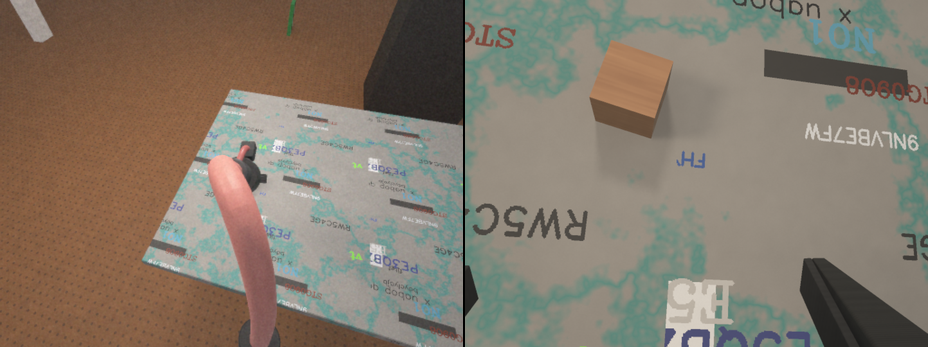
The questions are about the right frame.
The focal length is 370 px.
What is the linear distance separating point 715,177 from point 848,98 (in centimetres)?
12.0

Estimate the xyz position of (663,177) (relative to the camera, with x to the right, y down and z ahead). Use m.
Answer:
(-0.021, 0.002, 0.239)

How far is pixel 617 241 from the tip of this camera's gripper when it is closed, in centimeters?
15.0

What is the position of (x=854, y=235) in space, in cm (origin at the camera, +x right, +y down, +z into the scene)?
(10.8, 4.2, 25.3)

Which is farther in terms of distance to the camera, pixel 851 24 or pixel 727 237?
pixel 851 24

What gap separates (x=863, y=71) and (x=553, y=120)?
0.744ft

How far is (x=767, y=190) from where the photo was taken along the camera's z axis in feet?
0.82

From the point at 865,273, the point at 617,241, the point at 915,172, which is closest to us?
the point at 617,241

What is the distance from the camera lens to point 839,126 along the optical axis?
0.884ft

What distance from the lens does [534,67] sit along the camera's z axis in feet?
0.79

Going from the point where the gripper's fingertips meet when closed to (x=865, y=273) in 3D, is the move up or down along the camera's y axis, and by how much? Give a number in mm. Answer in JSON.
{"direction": "down", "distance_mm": 44}

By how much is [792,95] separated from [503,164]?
198 millimetres

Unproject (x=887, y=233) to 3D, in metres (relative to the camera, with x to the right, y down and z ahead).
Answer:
(0.133, 0.041, 0.258)

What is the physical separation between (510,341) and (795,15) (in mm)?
289

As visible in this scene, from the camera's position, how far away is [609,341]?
0.698 feet

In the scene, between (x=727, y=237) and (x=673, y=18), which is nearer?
(x=727, y=237)

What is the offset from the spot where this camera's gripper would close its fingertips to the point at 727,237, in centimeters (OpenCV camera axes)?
(3.2, 1.8, 15.7)

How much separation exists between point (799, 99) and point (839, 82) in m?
0.04

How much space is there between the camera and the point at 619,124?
0.768ft

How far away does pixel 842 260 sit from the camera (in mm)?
248

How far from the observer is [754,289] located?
23.3 cm

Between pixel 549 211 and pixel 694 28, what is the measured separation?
0.16 metres

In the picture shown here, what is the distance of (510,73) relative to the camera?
9.33 inches

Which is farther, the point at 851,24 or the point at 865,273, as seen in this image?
the point at 851,24

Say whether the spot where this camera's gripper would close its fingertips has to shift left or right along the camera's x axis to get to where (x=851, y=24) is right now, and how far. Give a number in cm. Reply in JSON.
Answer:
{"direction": "right", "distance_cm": 13.3}

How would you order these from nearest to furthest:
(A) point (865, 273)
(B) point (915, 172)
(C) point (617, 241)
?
(C) point (617, 241) < (A) point (865, 273) < (B) point (915, 172)

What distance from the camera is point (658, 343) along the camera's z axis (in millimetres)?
217
